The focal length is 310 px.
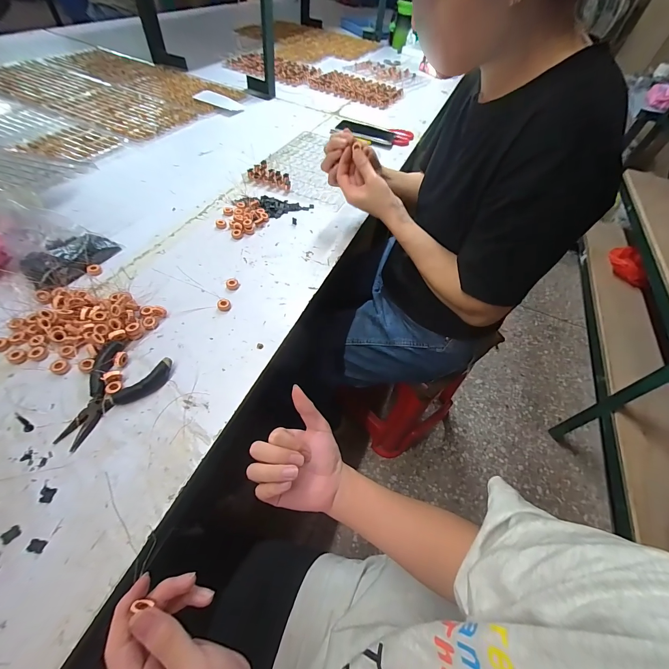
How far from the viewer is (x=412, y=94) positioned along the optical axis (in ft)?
3.812

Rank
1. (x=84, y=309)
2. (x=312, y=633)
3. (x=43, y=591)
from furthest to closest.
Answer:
(x=84, y=309) → (x=312, y=633) → (x=43, y=591)

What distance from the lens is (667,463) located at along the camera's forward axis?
86.5 centimetres

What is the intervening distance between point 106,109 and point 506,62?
1.070m

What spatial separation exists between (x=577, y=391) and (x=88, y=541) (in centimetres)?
168.8

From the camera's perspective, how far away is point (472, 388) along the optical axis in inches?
51.46

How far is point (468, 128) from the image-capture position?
0.488 meters

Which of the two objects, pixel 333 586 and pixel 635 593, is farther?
pixel 333 586

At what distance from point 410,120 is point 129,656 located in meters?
1.339

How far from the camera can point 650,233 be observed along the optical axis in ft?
3.764

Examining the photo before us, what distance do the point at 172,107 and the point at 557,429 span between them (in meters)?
1.718

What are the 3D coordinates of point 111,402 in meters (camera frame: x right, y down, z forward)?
(-0.255, 0.078, 0.353)

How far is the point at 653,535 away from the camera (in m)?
0.765

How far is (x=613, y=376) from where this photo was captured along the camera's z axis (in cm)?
105.5

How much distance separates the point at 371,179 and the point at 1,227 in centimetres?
59.4

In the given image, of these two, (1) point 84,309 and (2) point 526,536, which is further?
(1) point 84,309

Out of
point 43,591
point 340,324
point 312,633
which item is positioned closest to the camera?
point 43,591

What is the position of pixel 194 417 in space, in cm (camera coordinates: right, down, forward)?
(-16.4, 9.7, 36.0)

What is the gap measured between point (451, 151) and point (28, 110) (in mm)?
1139

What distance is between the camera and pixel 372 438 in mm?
1060

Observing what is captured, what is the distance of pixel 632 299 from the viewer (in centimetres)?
131.5

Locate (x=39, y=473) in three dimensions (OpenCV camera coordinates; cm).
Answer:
(-29.0, 13.7, 30.5)

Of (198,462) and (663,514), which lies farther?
(663,514)
